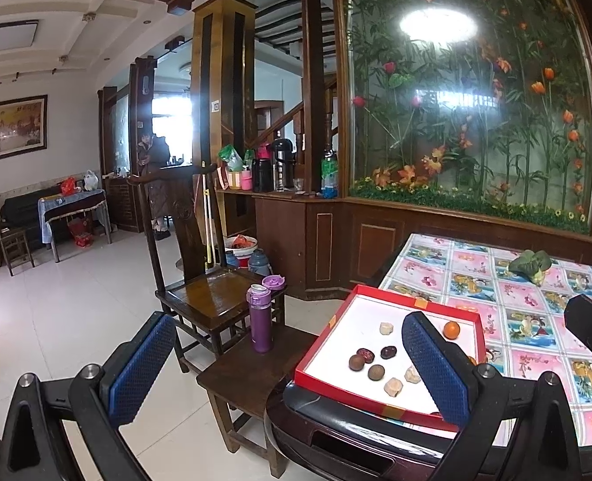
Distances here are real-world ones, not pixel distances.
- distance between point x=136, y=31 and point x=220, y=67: 198 cm.
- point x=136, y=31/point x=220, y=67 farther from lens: Point x=136, y=31.
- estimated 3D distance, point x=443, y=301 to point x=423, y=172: 117 cm.
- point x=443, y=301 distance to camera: 53 cm.
